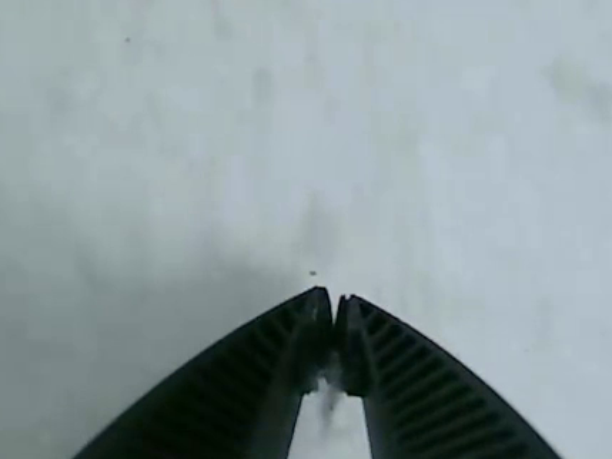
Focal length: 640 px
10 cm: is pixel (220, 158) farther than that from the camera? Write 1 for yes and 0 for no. 1
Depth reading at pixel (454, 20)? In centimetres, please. 16.1 cm
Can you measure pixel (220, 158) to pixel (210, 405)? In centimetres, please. 6.8 cm
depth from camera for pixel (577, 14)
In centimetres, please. 16.5 cm
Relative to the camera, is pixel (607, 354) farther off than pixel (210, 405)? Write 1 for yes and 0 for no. 1
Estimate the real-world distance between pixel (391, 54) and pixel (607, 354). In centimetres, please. 10.0 cm
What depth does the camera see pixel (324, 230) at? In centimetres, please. 15.6 cm
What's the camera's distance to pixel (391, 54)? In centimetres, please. 15.9 cm
